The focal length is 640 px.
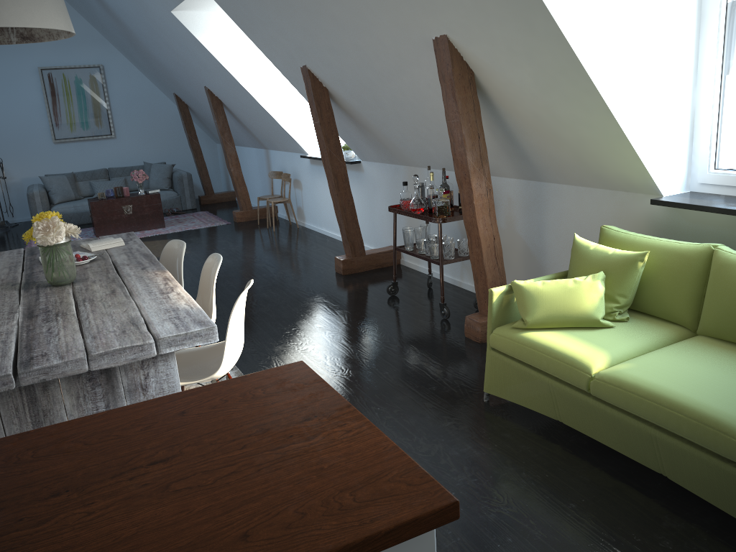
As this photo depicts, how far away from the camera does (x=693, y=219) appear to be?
3.24 m

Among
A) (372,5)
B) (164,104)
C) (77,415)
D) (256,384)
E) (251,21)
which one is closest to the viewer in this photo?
(256,384)

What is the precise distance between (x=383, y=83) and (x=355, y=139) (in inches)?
59.0

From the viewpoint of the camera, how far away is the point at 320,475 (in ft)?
3.79

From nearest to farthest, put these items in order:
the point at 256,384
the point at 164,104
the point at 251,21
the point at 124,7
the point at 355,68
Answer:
the point at 256,384 < the point at 355,68 < the point at 251,21 < the point at 124,7 < the point at 164,104

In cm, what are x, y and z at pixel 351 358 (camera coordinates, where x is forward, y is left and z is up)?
(400, 11, -52)

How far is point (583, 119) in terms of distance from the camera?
3.29m

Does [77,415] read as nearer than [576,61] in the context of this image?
Yes

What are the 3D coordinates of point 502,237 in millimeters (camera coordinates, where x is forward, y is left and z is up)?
(4669, -987, 282)

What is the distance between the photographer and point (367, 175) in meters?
6.44

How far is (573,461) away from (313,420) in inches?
69.9

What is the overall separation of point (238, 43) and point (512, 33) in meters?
4.75

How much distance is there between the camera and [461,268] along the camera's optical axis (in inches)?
206

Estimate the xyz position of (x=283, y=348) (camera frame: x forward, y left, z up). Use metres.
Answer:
(4.24, 0.56, -0.49)

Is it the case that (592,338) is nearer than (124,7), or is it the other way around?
(592,338)

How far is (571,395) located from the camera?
2.75 m

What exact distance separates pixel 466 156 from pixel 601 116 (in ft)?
2.70

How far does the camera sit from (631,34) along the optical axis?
9.97ft

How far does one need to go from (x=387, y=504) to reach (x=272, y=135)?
7.59 m

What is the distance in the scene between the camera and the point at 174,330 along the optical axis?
239 centimetres

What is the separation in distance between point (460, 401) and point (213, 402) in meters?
2.08

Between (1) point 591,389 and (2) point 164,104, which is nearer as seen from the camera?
(1) point 591,389

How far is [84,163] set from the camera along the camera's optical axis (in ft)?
35.4
